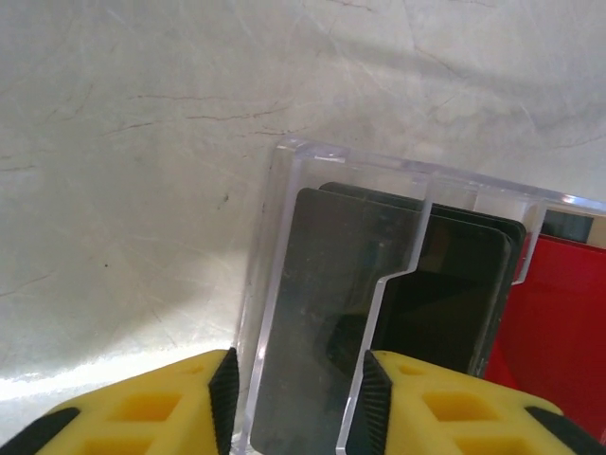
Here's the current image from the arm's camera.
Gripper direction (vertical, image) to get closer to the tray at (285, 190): up.
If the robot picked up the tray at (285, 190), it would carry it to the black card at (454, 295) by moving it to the right in the frame.
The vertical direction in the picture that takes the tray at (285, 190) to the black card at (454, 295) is down.
